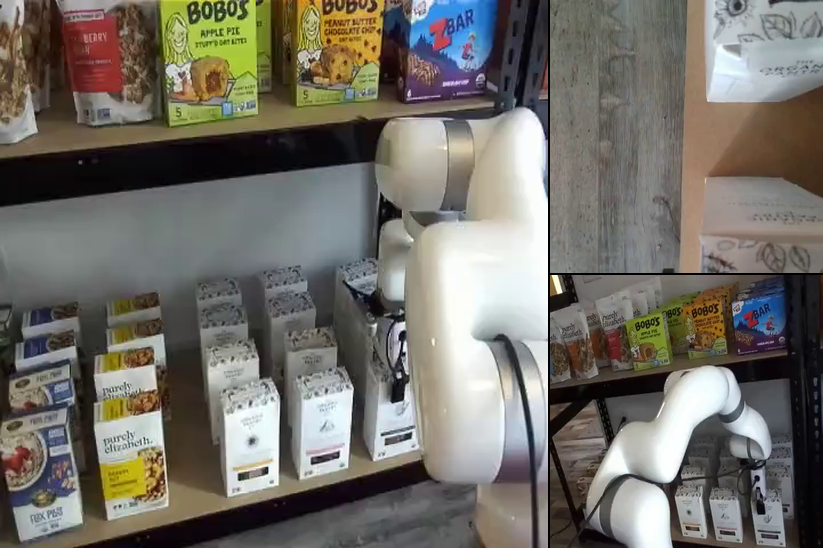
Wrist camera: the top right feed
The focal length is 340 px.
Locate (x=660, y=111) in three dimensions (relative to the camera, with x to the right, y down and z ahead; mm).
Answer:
(-27, -27, 363)

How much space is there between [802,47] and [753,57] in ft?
0.052

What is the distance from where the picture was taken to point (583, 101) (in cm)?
36.4

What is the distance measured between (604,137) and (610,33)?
10.8cm

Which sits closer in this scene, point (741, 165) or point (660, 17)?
point (741, 165)

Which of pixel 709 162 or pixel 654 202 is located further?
pixel 654 202

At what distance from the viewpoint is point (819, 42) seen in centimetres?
10.4

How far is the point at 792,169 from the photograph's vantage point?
0.937 ft

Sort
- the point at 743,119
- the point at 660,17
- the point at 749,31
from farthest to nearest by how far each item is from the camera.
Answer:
the point at 660,17 → the point at 743,119 → the point at 749,31

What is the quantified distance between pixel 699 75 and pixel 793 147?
0.327 feet

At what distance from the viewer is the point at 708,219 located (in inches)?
5.06

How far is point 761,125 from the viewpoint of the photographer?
28.8cm

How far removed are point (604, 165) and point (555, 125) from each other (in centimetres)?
6.4

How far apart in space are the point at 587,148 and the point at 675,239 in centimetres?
13.4

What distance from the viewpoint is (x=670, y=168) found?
36.3 centimetres

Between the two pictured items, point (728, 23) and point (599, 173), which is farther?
point (599, 173)

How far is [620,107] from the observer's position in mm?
364

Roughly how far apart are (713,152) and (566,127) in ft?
0.545

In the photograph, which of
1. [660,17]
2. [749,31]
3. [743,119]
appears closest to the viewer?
[749,31]

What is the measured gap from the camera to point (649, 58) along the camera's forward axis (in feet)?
1.191

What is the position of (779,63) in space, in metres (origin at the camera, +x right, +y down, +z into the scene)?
(0.033, -0.026, 0.120)

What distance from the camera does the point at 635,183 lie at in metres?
0.364

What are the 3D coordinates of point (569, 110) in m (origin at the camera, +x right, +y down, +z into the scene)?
(-0.122, -0.027, 0.364)
